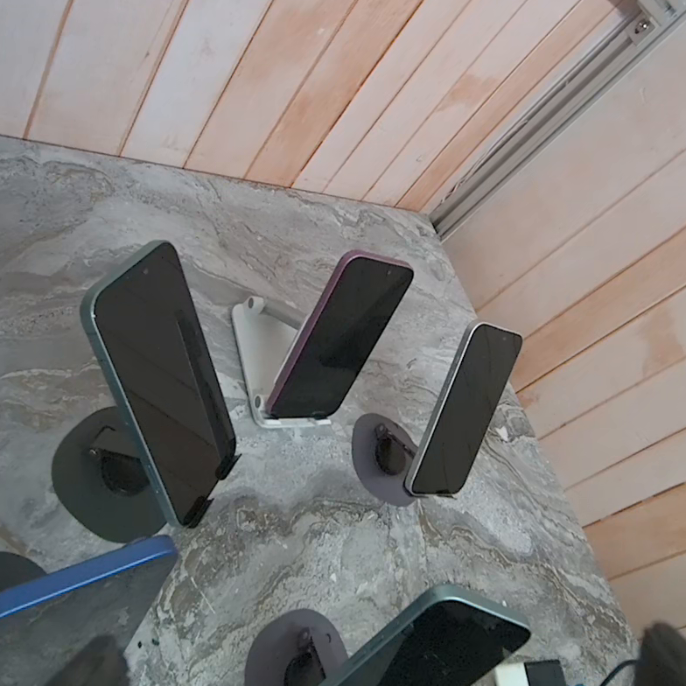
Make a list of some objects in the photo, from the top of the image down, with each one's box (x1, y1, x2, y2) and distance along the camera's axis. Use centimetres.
1. black smartphone: [81, 241, 238, 528]; 30.4 cm
2. black smartphone: [265, 251, 414, 419]; 43.6 cm
3. white phone stand: [231, 296, 331, 429]; 51.8 cm
4. black smartphone: [405, 322, 522, 495]; 48.6 cm
5. round grey phone stand: [51, 407, 165, 543]; 37.5 cm
6. round grey phone stand: [352, 413, 416, 507]; 55.1 cm

